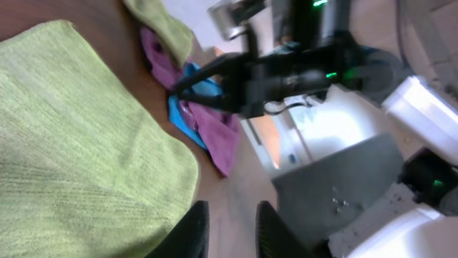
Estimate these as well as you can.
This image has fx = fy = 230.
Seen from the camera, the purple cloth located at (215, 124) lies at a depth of fifty-four centimetres.
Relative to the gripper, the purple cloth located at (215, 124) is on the left.
